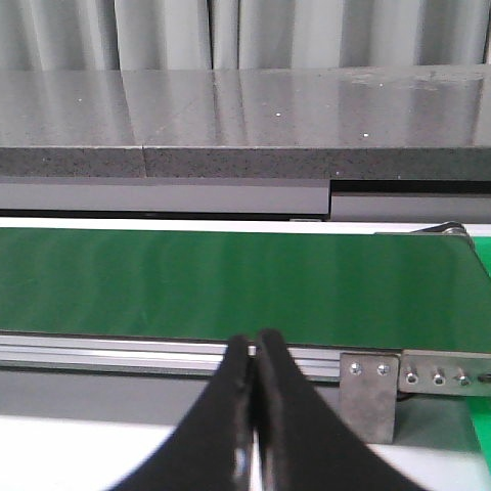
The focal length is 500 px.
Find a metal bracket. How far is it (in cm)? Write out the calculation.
Location: (368, 373)
Endpoints: (340, 397), (396, 397)
Apparent span = 396 - 340 = 56 px
Real span ~ 3.2 cm
Depth = focal length * real span / apparent span = 500 * 3.2 / 56 = 28.6 cm
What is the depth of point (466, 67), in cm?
100.8
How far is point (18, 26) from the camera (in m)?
1.099
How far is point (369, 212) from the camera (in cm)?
59.7
